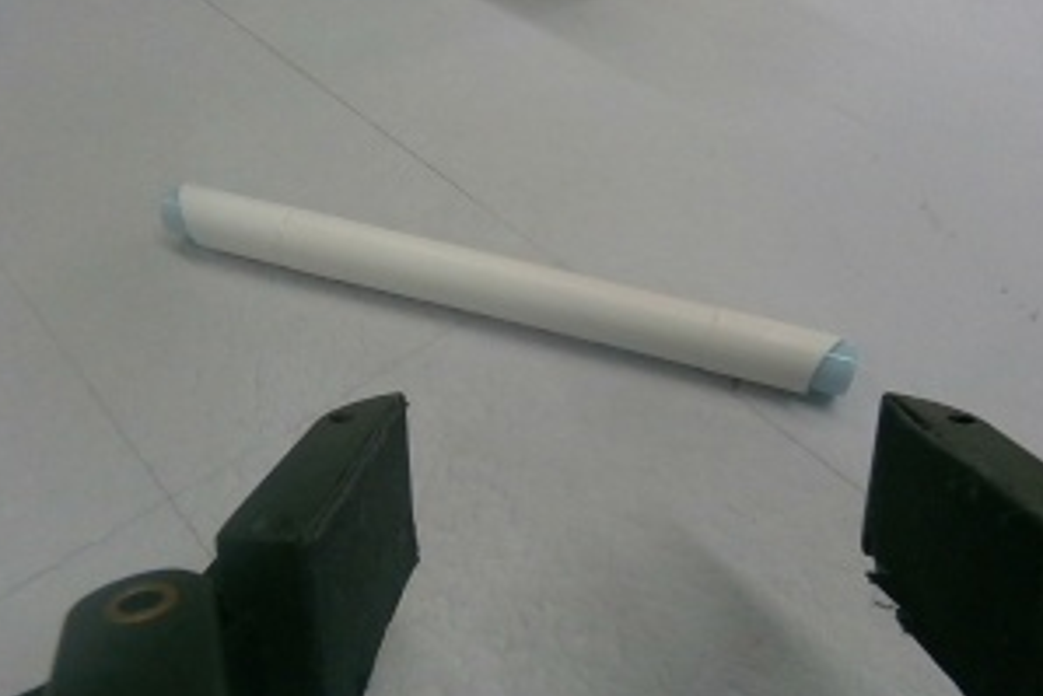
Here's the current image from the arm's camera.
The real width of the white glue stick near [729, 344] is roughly 1.2 centimeters.
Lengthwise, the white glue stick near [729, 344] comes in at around 14.5 centimeters.
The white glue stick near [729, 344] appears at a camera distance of 14.8 centimeters.
